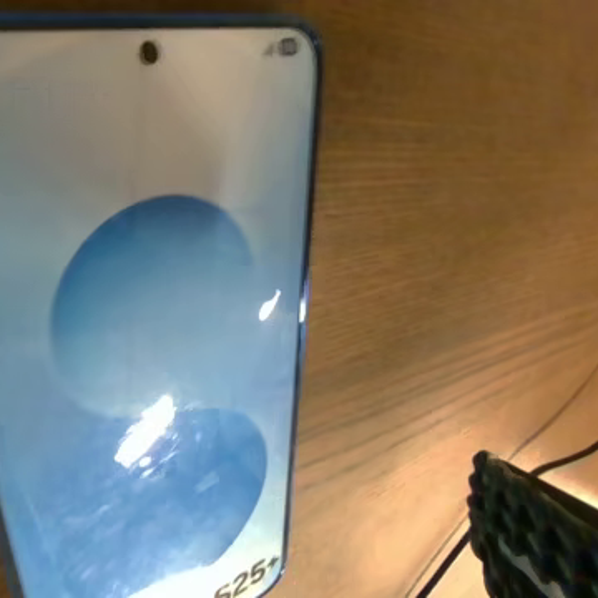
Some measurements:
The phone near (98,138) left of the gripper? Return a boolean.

True

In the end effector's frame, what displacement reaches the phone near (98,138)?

Left 1.8 cm, up 5.8 cm, forward 1.6 cm

